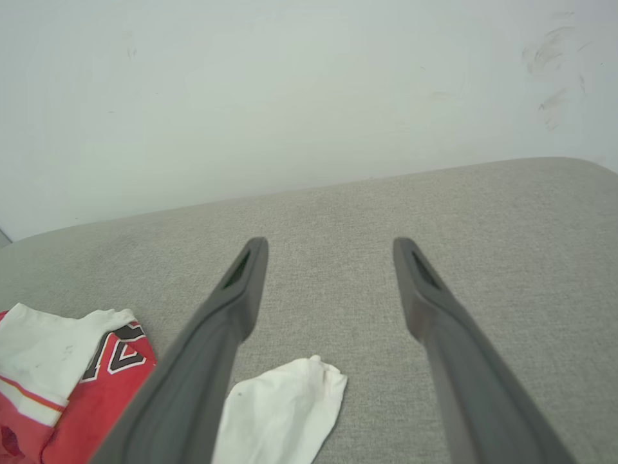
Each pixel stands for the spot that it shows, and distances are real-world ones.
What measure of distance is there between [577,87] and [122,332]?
78.5 cm

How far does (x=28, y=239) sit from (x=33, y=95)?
30.6 cm

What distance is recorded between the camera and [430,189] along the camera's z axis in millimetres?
421

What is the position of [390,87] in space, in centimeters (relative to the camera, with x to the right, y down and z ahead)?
(15.2, -27.0, 57.4)

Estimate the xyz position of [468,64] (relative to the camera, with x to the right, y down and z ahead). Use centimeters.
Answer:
(28.6, -30.1, 53.5)

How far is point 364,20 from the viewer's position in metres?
0.521

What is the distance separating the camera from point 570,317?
230 millimetres

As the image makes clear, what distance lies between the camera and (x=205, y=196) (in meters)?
0.757

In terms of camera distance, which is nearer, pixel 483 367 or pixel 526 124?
pixel 483 367

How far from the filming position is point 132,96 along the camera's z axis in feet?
2.104

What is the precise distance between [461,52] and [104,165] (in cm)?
78.8

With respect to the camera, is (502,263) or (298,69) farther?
(298,69)

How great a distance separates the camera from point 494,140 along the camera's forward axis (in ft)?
1.978

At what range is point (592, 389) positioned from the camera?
189 millimetres

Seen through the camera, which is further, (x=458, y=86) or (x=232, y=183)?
(x=232, y=183)

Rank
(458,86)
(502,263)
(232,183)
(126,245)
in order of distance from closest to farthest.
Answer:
(502,263) → (126,245) → (458,86) → (232,183)

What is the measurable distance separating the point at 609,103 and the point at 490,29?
28.0 centimetres

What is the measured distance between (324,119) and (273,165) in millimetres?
150

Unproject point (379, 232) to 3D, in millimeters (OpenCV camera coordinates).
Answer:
(82, 0, 361)

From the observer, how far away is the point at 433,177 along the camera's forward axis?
453 mm

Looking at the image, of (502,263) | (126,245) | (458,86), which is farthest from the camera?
(458,86)

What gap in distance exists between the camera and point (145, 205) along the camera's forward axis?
79.2 cm

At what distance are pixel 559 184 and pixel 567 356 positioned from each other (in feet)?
0.855
